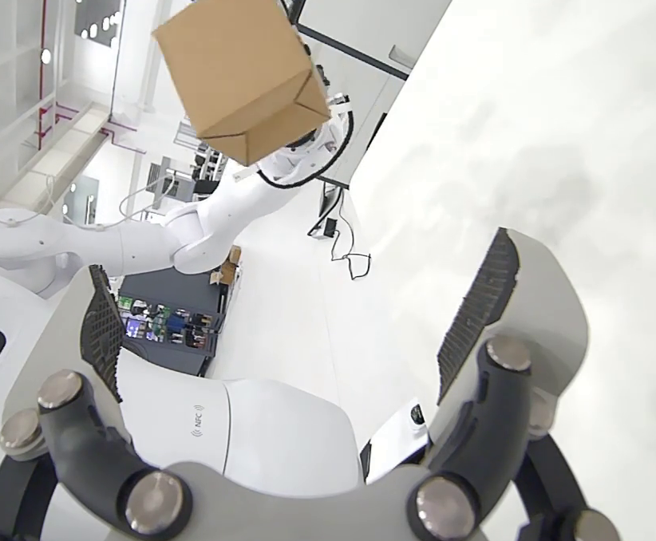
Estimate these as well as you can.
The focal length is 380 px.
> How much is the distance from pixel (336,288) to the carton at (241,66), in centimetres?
212.9
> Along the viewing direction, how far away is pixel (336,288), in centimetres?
233.5
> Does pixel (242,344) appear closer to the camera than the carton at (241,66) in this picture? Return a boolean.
False
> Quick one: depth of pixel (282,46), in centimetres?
21.6
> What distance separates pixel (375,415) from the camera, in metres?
1.658
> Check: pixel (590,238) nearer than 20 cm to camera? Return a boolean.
False
